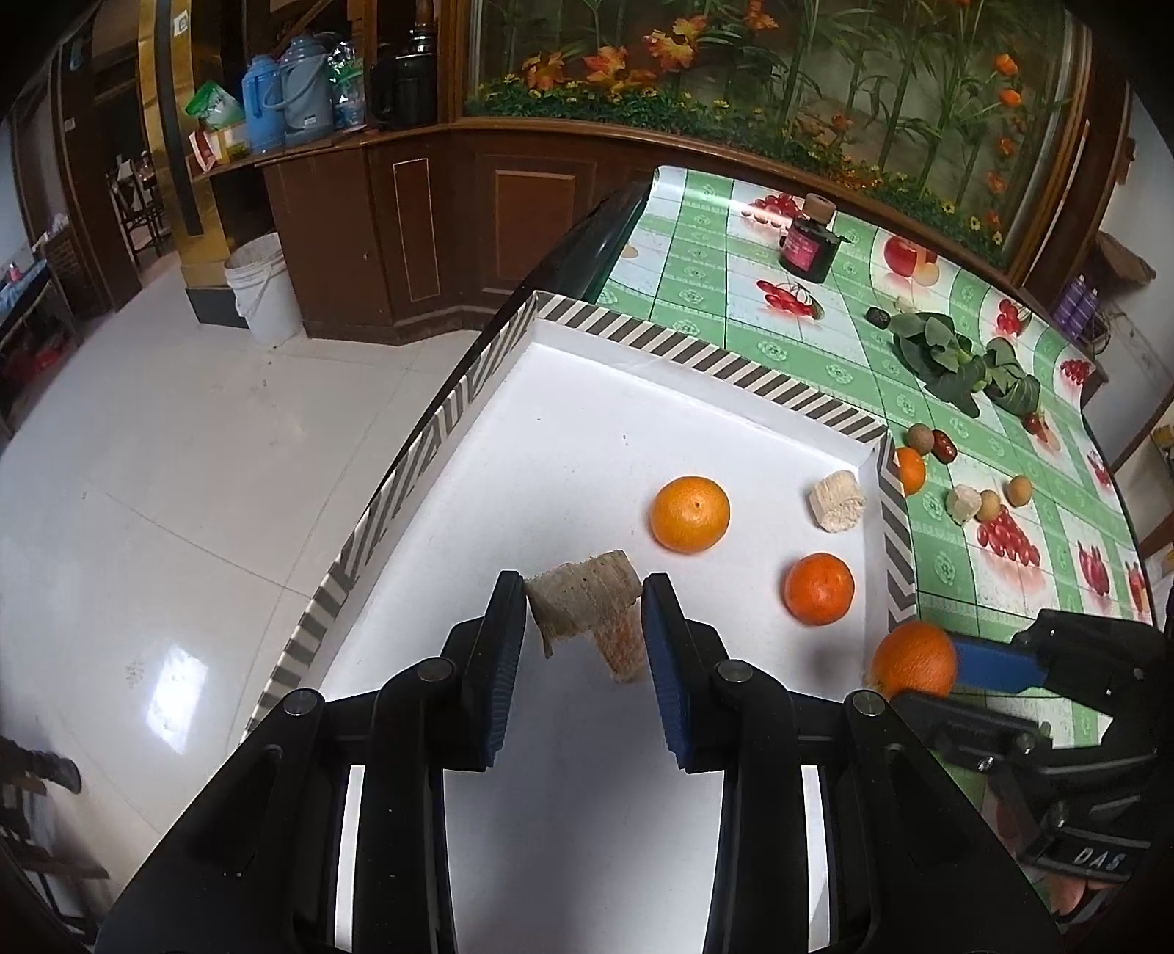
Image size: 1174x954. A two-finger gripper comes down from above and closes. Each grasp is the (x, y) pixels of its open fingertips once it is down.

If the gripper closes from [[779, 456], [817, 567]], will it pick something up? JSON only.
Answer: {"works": false, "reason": "misses"}

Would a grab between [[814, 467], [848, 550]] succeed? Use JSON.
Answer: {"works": true}

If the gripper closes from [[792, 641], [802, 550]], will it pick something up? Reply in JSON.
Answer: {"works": true}

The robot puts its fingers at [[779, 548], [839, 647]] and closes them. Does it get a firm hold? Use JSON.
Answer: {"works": true}

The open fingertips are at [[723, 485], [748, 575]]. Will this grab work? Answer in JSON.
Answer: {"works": false, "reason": "slips"}

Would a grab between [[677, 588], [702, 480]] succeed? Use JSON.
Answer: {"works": true}

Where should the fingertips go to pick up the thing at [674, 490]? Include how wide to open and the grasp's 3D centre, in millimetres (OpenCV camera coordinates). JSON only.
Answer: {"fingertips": [[632, 492], [733, 561]], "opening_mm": 55, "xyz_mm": [45, 21, 197]}

